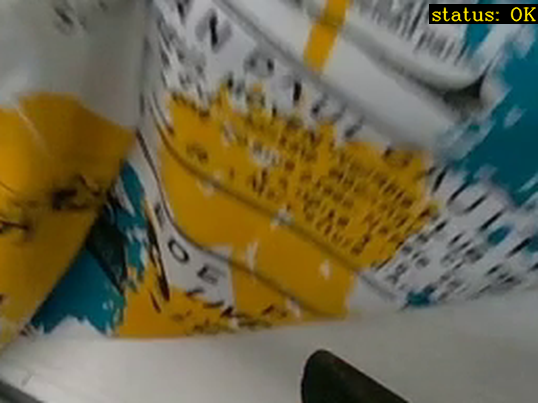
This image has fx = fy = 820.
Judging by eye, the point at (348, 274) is 8.1in from the camera.
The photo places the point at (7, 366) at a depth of 11.0in.
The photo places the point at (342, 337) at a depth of 8.5in.
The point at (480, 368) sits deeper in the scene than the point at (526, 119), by 1.2in.
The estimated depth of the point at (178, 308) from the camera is 9.1in.
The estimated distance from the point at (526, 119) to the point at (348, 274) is 2.2in.
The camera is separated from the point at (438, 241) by 7.6in.
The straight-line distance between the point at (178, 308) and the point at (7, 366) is 3.5in.
